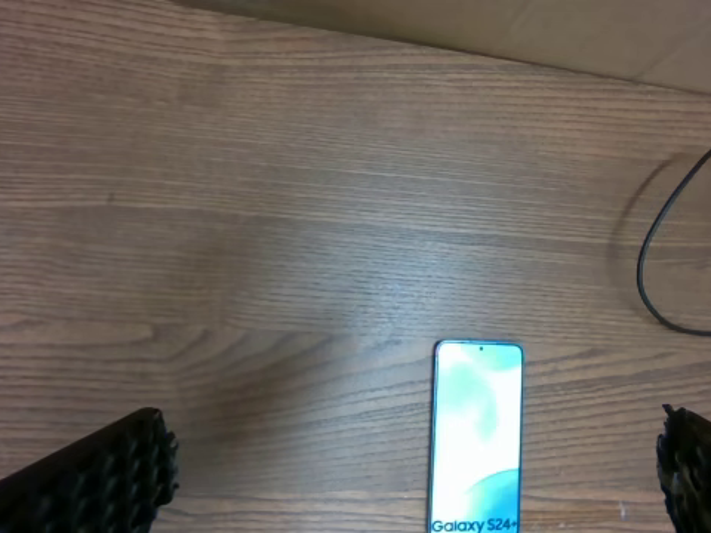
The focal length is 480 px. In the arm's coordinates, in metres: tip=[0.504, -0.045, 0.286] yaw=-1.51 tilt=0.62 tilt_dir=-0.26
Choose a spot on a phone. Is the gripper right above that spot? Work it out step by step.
Phone: at (479, 364)
Going straight down, the gripper lands at: (317, 354)
Offset right in the picture ≈ 0.129 m
Offset up in the picture ≈ -0.008 m
Picture right, in the arm's axes = (cos(yaw), sin(yaw)) = (cos(-1.51), sin(-1.51)) = (0.061, -0.998)
Picture up, in the arm's axes = (-sin(yaw), cos(yaw)) = (0.998, 0.061)
Move = offset right * picture right + offset up * picture up = 0.129 * (0.061, -0.998) + (-0.008) * (0.998, 0.061) = (0.000, -0.129) m
New position = tip + move = (0.504, -0.045) + (0.000, -0.129) = (0.504, -0.174) m
Length of the move = sqrt(0.000^2 + (-0.129)^2) = 0.129 m
Lined up (within 0.02 m)? 0.129 >= 0.02, so no
